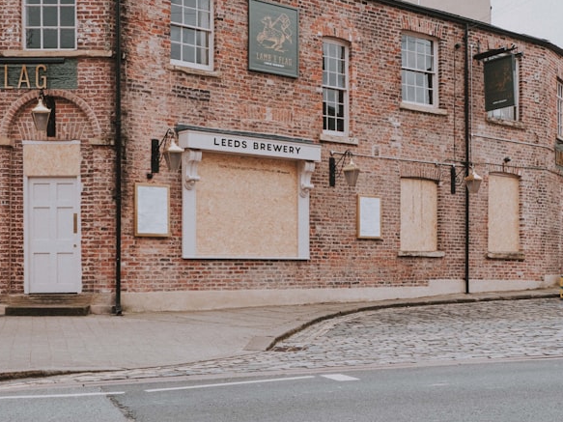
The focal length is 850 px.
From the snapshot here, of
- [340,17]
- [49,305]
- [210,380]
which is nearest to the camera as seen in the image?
[210,380]

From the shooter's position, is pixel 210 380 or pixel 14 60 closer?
pixel 210 380

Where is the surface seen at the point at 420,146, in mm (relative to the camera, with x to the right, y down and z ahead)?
(3507, -1630, 21229)

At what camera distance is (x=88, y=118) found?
1657cm

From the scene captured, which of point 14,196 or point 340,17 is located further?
point 340,17

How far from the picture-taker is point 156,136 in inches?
672

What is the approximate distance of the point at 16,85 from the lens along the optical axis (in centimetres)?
1653

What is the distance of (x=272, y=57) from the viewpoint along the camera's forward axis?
1875 centimetres

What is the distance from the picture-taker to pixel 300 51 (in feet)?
63.5

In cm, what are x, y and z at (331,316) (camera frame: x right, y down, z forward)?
(98, 205, 1639)

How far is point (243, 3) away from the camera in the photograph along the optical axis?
18.5 metres

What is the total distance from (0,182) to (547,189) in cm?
1506

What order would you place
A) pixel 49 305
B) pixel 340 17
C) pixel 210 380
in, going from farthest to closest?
pixel 340 17 > pixel 49 305 > pixel 210 380

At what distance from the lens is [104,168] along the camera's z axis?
16.5 m

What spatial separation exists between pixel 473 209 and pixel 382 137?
3.56 meters

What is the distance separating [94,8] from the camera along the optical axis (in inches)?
658

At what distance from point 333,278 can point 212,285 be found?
321cm

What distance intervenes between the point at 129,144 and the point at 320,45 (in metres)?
5.41

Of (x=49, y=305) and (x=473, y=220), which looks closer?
(x=49, y=305)

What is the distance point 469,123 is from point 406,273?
4529 mm

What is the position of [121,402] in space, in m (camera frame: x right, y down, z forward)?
(-1.39, 1.66, 7.35)

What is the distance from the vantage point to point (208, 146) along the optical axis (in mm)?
17204

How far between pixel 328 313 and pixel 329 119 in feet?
17.9
